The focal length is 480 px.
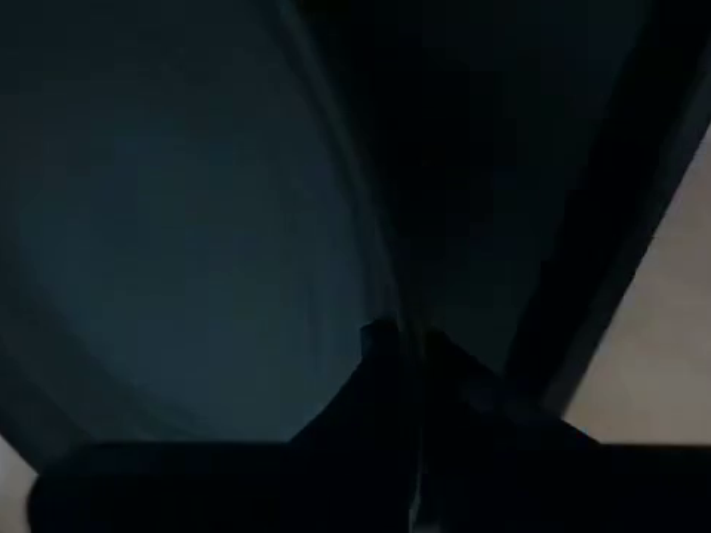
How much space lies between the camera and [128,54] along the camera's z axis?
0.556 feet

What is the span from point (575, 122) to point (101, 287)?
19.1 centimetres

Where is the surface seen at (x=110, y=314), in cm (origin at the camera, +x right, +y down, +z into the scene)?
(-10.3, 2.0, 20.5)

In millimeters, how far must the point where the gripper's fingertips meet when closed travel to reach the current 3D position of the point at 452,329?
82

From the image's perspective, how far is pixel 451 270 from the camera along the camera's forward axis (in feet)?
0.591

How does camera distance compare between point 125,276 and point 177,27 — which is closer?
point 177,27

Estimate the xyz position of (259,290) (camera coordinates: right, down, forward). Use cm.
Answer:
(-3.4, 0.9, 17.4)

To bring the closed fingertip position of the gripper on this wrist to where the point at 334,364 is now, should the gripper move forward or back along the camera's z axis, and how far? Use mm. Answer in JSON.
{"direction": "forward", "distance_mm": 54}

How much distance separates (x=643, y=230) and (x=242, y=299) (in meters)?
0.141

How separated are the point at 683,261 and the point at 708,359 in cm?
3.8

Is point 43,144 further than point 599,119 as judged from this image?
Yes

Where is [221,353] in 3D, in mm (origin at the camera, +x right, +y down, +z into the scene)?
(-52, 34, 188)

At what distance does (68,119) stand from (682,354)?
0.242 metres

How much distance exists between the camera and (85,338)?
0.215 m

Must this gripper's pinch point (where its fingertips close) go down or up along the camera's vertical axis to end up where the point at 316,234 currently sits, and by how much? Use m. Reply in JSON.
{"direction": "up", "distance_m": 0.030}

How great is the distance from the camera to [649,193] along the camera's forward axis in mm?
150

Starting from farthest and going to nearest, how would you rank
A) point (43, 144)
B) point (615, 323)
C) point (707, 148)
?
point (43, 144) → point (615, 323) → point (707, 148)

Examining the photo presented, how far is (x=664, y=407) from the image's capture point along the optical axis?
6.83 inches

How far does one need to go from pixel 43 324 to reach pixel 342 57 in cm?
17.7

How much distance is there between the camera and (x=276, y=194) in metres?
0.162

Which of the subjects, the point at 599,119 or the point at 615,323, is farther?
the point at 615,323

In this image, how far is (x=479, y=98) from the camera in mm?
158

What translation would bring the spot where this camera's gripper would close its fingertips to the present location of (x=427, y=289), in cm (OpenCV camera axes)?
(1.3, -1.1, 7.8)

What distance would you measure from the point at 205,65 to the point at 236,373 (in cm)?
11.1

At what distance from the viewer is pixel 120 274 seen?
19.8 cm

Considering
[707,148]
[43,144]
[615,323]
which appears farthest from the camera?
[43,144]

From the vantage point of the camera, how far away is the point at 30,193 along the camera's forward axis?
0.202 meters
